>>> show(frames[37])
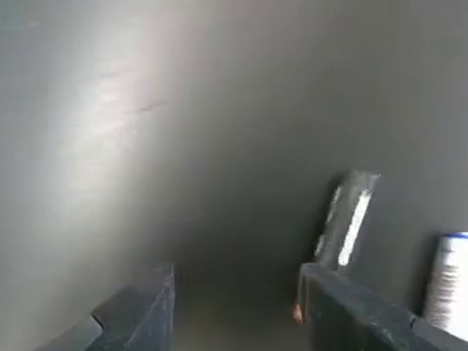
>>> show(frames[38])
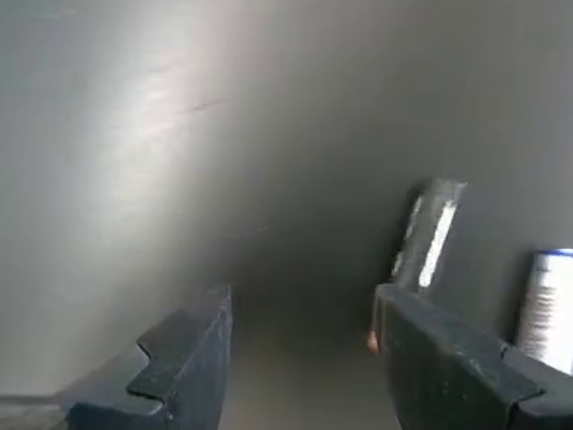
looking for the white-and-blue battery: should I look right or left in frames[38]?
Right.

